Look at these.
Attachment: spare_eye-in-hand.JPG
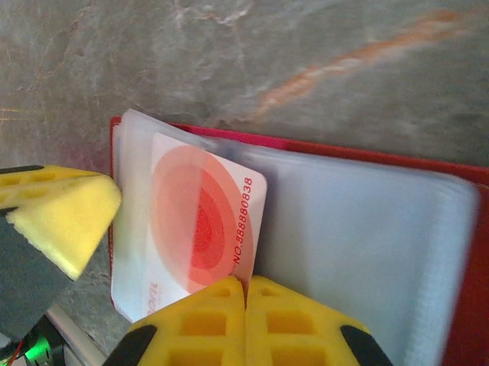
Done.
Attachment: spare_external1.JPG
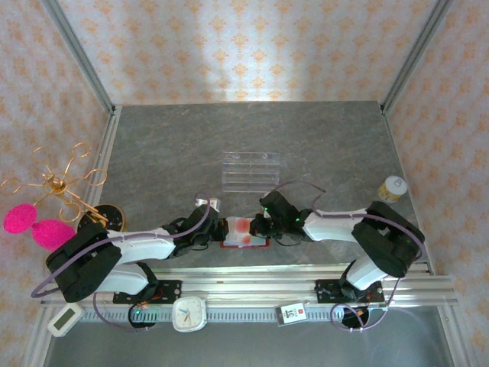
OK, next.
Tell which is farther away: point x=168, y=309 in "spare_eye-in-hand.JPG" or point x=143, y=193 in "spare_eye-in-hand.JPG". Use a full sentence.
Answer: Out of point x=168, y=309 in "spare_eye-in-hand.JPG" and point x=143, y=193 in "spare_eye-in-hand.JPG", the one further from the camera is point x=143, y=193 in "spare_eye-in-hand.JPG".
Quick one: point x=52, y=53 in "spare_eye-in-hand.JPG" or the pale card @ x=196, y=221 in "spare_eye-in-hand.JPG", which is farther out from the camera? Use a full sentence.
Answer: Seen from the camera, of the pale card @ x=196, y=221 in "spare_eye-in-hand.JPG" and point x=52, y=53 in "spare_eye-in-hand.JPG" the further one is point x=52, y=53 in "spare_eye-in-hand.JPG".
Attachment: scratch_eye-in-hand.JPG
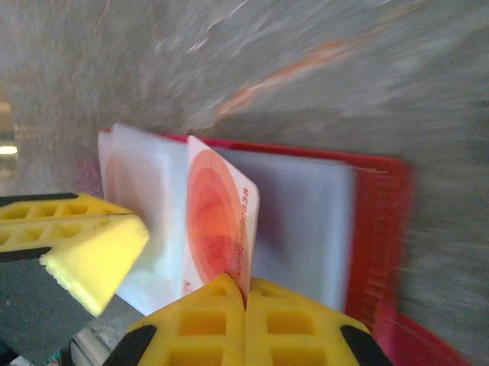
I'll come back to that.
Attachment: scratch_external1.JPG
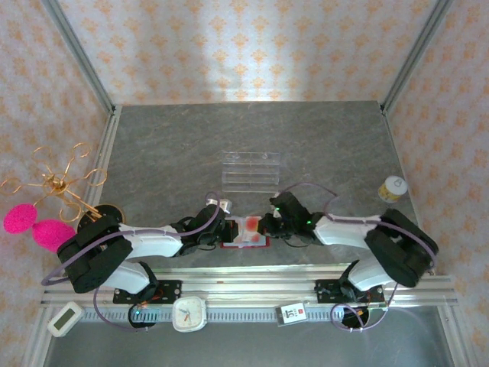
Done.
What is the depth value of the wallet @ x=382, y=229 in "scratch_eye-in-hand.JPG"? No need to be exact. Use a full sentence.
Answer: Seen from the camera, the wallet @ x=382, y=229 in "scratch_eye-in-hand.JPG" lies at a depth of 79mm.
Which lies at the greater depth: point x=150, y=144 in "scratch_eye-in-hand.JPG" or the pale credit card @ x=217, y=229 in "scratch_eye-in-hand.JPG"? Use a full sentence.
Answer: Between point x=150, y=144 in "scratch_eye-in-hand.JPG" and the pale credit card @ x=217, y=229 in "scratch_eye-in-hand.JPG", the greater distance from the camera belongs to point x=150, y=144 in "scratch_eye-in-hand.JPG".
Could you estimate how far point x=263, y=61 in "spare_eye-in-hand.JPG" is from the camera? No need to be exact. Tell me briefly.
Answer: Measured from the camera, point x=263, y=61 in "spare_eye-in-hand.JPG" is 90mm away.
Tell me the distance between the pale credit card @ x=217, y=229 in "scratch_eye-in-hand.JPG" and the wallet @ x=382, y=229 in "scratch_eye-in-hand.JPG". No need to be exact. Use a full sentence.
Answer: The pale credit card @ x=217, y=229 in "scratch_eye-in-hand.JPG" and the wallet @ x=382, y=229 in "scratch_eye-in-hand.JPG" are 49mm apart.
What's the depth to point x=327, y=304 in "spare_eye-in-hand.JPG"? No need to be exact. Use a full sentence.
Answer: Relative to the camera, point x=327, y=304 in "spare_eye-in-hand.JPG" sits at a depth of 81mm.
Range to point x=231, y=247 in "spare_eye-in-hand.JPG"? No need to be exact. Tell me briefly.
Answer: In camera coordinates, point x=231, y=247 in "spare_eye-in-hand.JPG" has a depth of 92mm.
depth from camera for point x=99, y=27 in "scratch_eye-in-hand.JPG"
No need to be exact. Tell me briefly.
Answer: Along the camera's viewing axis, point x=99, y=27 in "scratch_eye-in-hand.JPG" is 168mm out.
